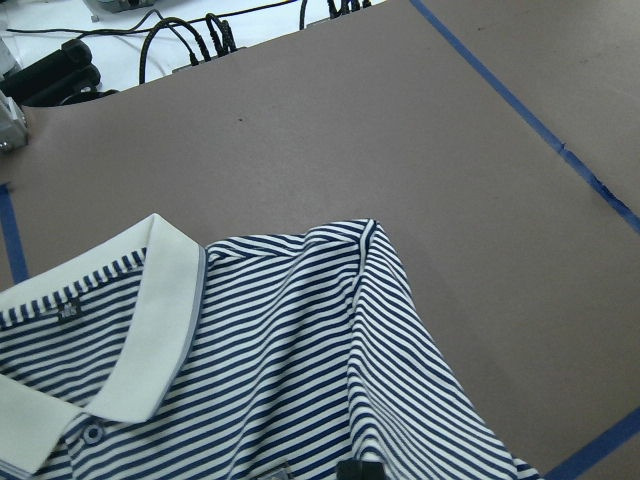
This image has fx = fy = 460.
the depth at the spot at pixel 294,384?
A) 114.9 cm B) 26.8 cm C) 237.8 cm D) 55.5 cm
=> B
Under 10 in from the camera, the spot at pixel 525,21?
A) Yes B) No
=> B
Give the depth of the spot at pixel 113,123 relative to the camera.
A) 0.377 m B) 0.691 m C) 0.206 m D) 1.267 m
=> A
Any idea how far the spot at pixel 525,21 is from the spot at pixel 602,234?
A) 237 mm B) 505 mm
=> A
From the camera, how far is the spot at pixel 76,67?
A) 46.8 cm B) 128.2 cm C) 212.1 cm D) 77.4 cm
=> A
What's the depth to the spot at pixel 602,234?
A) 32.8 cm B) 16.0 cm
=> A
